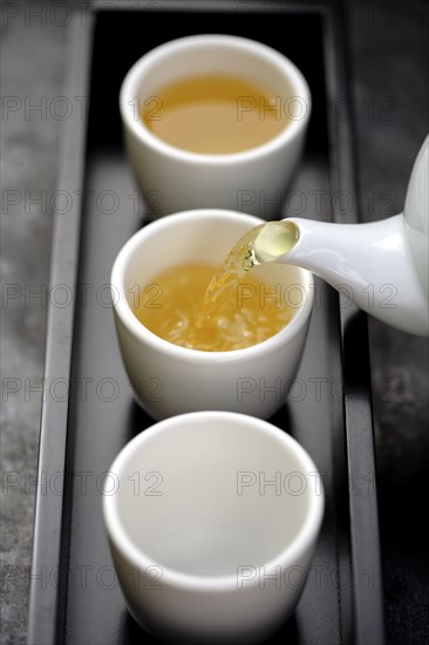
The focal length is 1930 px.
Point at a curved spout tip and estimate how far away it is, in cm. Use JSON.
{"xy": [276, 240], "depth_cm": 66.6}
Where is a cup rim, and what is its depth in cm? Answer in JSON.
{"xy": [205, 579], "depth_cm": 58.2}
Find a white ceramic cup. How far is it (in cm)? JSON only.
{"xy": [201, 368], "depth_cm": 64.6}
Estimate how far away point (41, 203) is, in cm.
83.3
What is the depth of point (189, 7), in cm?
79.2
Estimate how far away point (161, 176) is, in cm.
72.7
